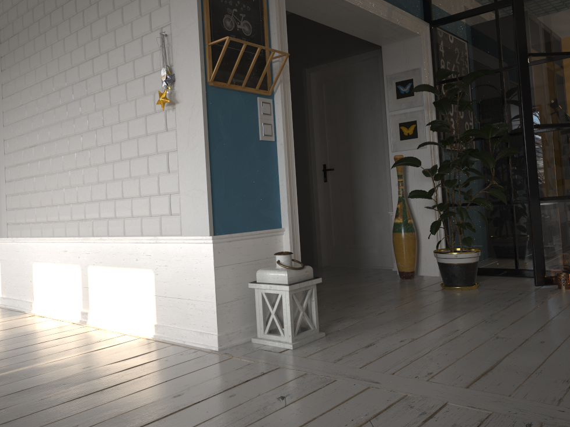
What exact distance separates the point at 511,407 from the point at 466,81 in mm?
2887

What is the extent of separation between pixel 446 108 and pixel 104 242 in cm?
279

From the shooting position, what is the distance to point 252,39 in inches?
118

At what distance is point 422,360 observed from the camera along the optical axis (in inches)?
93.1

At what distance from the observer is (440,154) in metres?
4.78

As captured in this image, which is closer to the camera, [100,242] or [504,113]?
[100,242]

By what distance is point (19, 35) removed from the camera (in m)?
4.14

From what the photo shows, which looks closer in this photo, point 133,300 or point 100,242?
point 133,300

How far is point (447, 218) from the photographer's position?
189 inches

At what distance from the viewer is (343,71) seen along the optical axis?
5.69m

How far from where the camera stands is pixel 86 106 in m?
3.48

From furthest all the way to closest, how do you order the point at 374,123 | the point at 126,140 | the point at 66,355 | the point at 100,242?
the point at 374,123 → the point at 100,242 → the point at 126,140 → the point at 66,355

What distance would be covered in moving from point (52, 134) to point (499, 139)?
11.5 ft

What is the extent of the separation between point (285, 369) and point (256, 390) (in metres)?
0.26

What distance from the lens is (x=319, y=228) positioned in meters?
5.95

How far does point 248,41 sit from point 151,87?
63 centimetres

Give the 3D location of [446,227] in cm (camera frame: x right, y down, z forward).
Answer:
(150, 13, 479)

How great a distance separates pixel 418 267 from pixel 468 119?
1.43 metres

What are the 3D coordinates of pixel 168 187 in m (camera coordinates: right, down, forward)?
(-0.66, -0.15, 2.92)

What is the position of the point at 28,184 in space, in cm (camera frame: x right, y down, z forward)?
(-205, -23, 412)

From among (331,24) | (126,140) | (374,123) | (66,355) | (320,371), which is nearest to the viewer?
(320,371)

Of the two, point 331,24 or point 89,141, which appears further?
point 331,24

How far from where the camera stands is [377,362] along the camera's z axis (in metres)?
2.38
